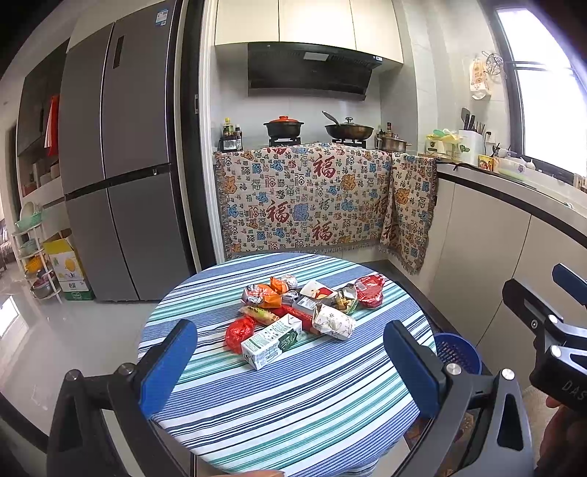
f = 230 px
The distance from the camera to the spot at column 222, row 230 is 1142 mm.
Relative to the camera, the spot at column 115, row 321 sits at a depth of 1067 mm.
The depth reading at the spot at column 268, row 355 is 367 mm.
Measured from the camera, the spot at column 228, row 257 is 1206 mm away.
